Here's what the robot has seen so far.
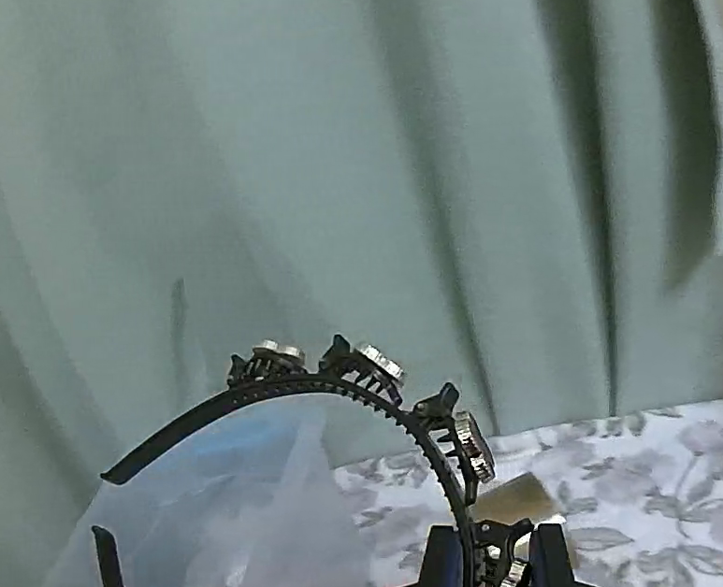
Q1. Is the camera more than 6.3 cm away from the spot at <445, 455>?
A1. yes

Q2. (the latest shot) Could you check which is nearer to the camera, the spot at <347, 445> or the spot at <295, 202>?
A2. the spot at <295, 202>

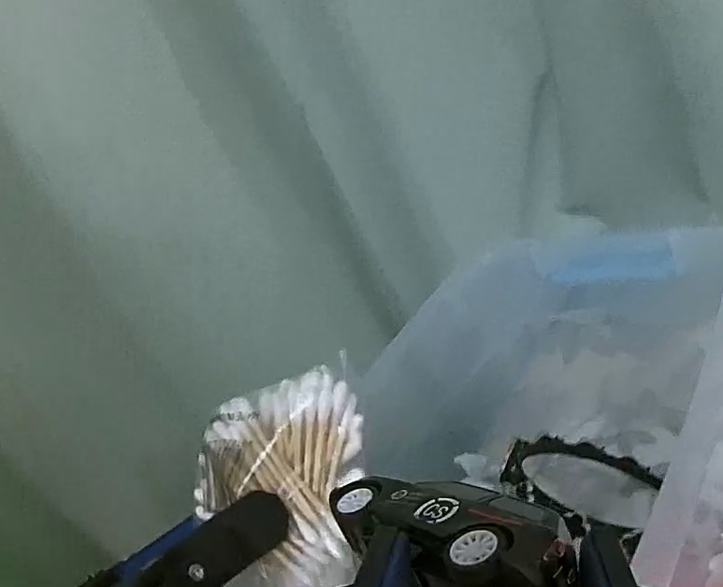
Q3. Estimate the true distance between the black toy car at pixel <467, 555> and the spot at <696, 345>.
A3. 42.2 cm

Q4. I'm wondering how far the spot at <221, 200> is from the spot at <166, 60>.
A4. 11.5 cm

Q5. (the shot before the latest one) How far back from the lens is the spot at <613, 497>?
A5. 42.1 cm

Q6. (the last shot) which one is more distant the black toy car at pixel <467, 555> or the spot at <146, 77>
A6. the spot at <146, 77>

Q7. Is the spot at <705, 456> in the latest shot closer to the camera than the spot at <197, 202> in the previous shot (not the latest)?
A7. yes

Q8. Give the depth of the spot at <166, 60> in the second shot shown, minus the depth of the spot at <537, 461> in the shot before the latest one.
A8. -11.7 cm

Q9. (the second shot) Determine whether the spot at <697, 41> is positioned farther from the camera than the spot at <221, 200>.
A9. no

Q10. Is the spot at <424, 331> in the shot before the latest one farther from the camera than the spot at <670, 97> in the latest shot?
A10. yes

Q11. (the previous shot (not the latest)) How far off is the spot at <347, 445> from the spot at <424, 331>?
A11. 15.5 cm

